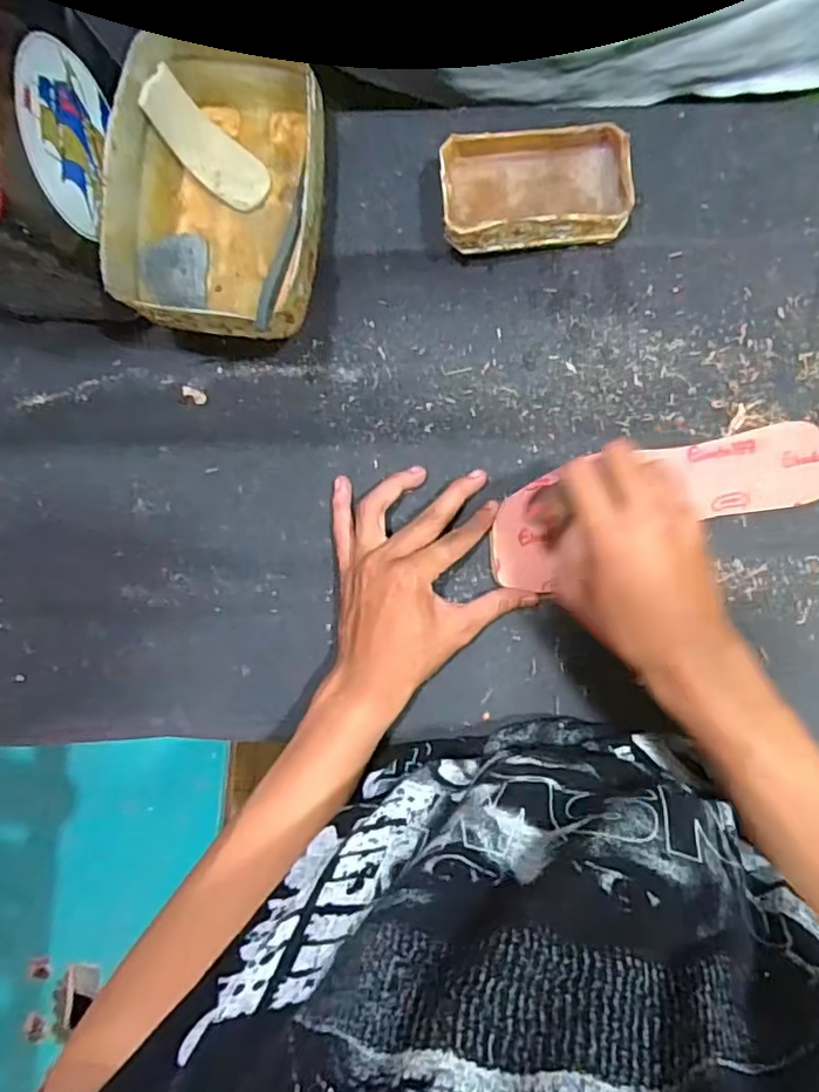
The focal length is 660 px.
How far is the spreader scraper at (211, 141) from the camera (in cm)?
45.3
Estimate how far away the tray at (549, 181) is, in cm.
45.3
